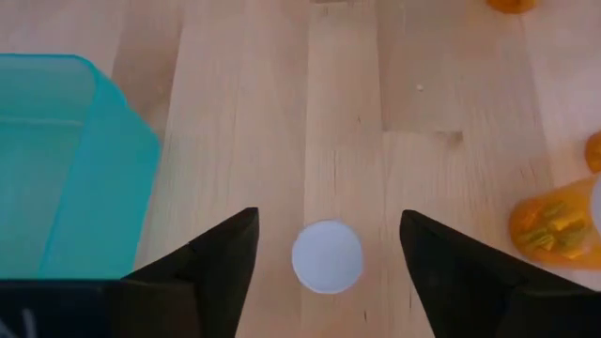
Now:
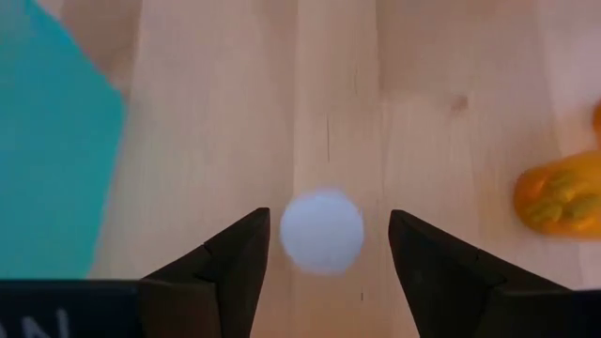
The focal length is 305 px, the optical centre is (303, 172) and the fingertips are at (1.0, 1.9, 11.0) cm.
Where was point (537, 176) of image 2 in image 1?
[531, 206]
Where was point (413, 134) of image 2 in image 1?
[412, 166]
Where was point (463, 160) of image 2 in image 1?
[459, 190]
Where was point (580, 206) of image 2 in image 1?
[573, 235]
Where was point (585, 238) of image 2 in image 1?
[577, 267]
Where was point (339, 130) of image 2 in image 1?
[344, 161]
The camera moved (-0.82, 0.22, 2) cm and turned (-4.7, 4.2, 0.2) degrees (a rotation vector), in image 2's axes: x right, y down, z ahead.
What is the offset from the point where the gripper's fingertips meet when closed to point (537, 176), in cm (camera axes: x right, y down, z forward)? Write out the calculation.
Same point in image 1: (531, 206)
Lens distortion: small
With the camera's turn undone = (531, 206) rotated by (4.7, -4.2, -0.2) degrees = (497, 179)
Shift in x = 497 - 537 = -40 px
Pixels from centre = 497 - 303 = 194 px
Depth = (focal length * move right - pixels from centre * move ahead) / shift = (305 * (-0.82) - 194 * 2) / (-40) = (-250.1 - 388) / (-40) = -638.1 / (-40) = 16.0 cm
Right of the camera ≈ 12.5 cm
Down from the camera ≈ 0.2 cm
Offset = (right, down, depth) - fingertips = (12.5, 0.2, 16.0) - (1.0, 1.9, 11.0) = (11.5, -1.7, 5.0) cm
Would closing now pinch that exact spot? no
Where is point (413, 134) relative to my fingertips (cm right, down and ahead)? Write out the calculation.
Same point in image 1: (412, 166)
Lens distortion: small
With the camera's turn undone = (412, 166) rotated by (4.7, -4.2, -0.2) degrees = (388, 141)
Shift in x = 388 - 413 = -25 px
Pixels from centre = 388 - 303 = 85 px
Depth = (focal length * move right - pixels from centre * move ahead) / shift = (305 * (-0.82) - 85 * 2) / (-25) = (-250.1 - 170) / (-25) = -420.1 / (-25) = 16.8 cm
Right of the camera = (x - centre x) * depth / focal length = (413 - 303) * 16.8 / 305 = 6.1 cm
Down from the camera = (y - centre y) * depth / focal length = (134 - 172) * 16.8 / 305 = -2.1 cm
Offset = (right, down, depth) - fingertips = (6.1, -2.1, 16.8) - (1.0, 1.9, 11.0) = (5.1, -4.0, 5.8) cm
Would closing now pinch that exact spot? no
